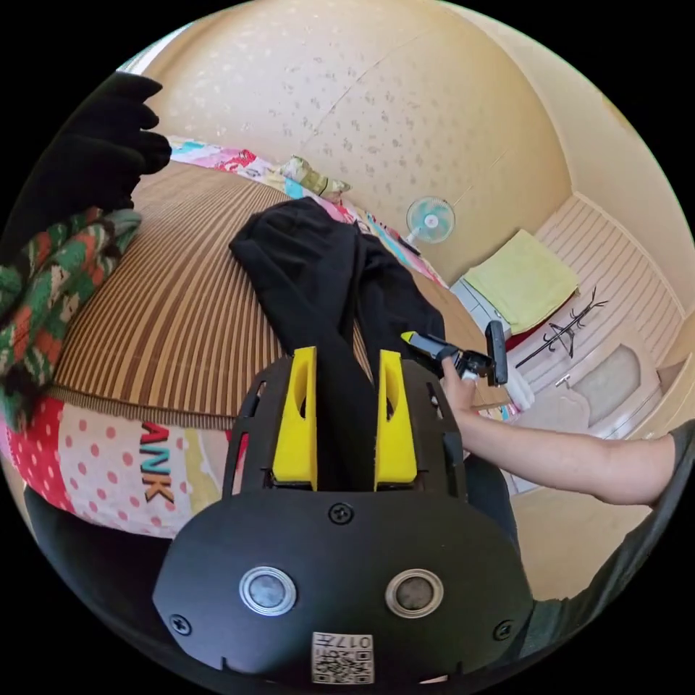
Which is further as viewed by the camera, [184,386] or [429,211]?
[429,211]

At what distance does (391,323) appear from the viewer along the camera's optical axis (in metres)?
0.378

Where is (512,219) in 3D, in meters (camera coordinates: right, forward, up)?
(1.676, 1.415, 1.401)

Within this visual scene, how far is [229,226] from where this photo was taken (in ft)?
0.971

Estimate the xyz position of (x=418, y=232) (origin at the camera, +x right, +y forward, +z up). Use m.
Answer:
(0.489, 1.284, 0.891)

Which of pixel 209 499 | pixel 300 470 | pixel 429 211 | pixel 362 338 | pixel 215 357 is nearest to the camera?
pixel 300 470

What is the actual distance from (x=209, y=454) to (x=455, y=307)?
3.628ft

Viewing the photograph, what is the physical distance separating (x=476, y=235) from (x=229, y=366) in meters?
2.268

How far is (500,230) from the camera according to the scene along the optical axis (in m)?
1.524

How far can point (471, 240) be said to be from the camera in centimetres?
161.2

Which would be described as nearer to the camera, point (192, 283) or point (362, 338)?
point (192, 283)

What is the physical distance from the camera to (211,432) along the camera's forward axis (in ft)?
0.411

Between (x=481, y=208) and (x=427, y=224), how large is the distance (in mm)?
784

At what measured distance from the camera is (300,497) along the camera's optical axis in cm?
4.9

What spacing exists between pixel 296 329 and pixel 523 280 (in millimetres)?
2241

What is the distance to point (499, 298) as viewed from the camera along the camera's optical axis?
5.320ft

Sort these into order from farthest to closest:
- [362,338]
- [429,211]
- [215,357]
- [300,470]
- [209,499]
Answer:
[429,211] → [362,338] → [215,357] → [209,499] → [300,470]

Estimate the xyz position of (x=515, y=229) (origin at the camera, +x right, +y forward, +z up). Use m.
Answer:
(1.768, 1.505, 1.357)

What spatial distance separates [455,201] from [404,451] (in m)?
2.000

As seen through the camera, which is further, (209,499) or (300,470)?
(209,499)

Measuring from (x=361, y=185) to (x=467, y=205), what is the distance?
3.177ft

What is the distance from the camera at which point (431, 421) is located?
79mm

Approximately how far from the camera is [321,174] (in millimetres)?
969
